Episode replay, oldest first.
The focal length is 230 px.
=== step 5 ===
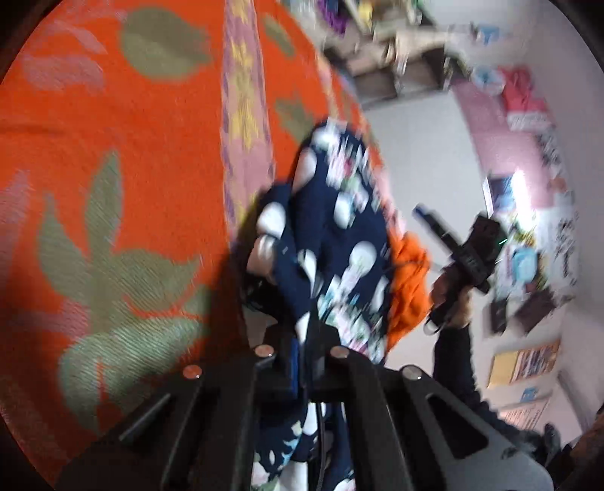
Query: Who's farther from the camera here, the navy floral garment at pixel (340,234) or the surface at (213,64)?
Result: the navy floral garment at pixel (340,234)
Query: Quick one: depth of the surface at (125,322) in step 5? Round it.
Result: 0.07 metres
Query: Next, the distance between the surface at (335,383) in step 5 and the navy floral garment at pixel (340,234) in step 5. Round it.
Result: 0.16 metres
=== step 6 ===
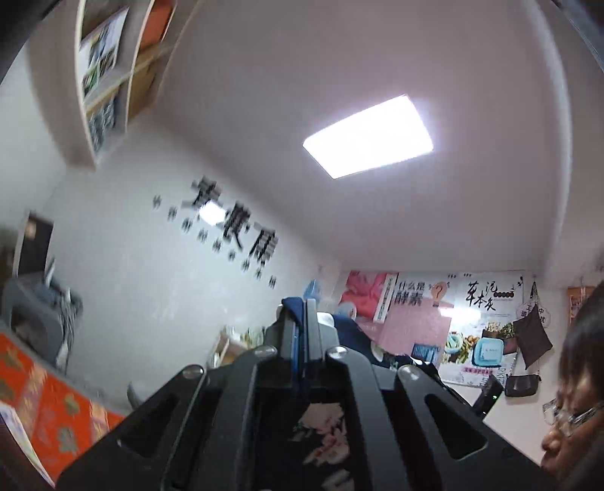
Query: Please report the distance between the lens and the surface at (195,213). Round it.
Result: 1.40 metres
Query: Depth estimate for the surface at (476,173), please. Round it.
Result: 0.80 metres
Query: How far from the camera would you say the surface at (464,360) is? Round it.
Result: 1.03 metres
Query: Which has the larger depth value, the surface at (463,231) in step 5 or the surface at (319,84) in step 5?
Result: the surface at (463,231) in step 5
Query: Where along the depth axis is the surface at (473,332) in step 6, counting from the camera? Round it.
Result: 1.09 metres
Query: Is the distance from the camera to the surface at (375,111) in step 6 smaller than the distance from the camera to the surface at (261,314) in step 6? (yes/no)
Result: yes
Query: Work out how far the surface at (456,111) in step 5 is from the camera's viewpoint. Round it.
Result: 1.08 metres
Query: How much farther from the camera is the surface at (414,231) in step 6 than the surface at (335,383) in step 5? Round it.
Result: 1.28 metres
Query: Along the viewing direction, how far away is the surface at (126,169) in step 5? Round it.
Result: 0.08 metres
